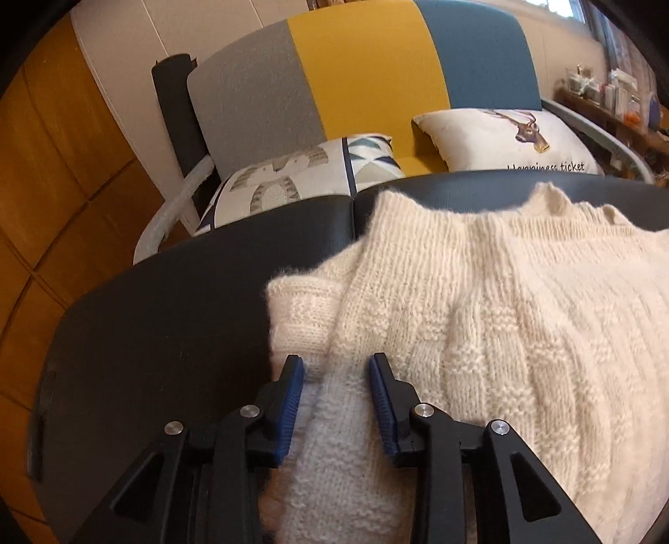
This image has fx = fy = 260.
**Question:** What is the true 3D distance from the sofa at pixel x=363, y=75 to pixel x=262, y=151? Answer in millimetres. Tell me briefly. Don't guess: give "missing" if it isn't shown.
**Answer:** Somewhere around 372 millimetres.

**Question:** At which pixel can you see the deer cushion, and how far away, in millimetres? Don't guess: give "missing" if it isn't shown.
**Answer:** x=501, y=138, 417 millimetres

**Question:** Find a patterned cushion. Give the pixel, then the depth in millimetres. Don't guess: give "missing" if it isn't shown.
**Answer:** x=301, y=176, 494 millimetres

